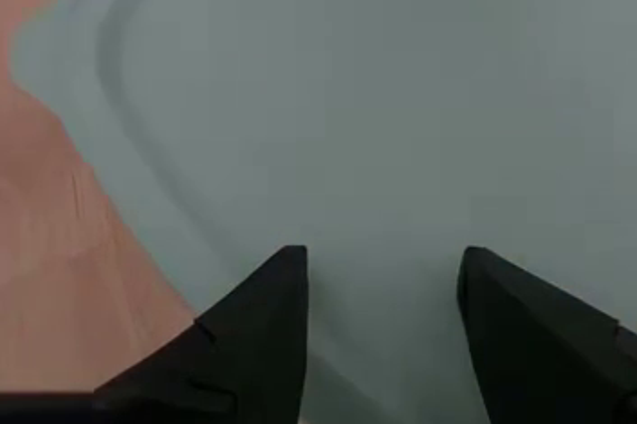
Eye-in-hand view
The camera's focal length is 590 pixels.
[request] Relative to the gripper, how far over to the left or right is the pale blue lid at <471, 119>?
[reply] 2.6 cm to the right
[request] How far forward along the gripper's pointing direction does the pale blue lid at <471, 119> sit relative to the gripper's fingertips?
[reply] 4.8 cm
